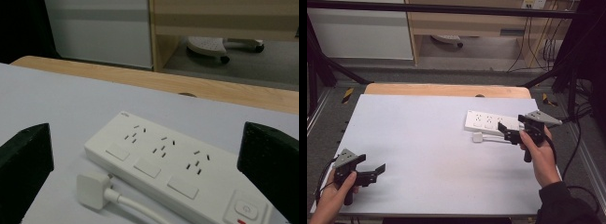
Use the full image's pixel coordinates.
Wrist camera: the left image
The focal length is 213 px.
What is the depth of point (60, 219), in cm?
23.4
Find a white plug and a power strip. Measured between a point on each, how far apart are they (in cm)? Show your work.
White plug: at (93, 191), depth: about 22.6 cm
Power strip: at (179, 171), depth: about 23.3 cm
Difference across the image: about 9.5 cm
Depth difference = 23.3 - 22.6 = 0.7 cm
Total distance = sqrt(difference across the image^2 + depth difference^2) = sqrt(9.5^2 + 0.7^2) = 9.5 cm
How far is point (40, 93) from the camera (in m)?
0.448
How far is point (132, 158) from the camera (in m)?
0.255
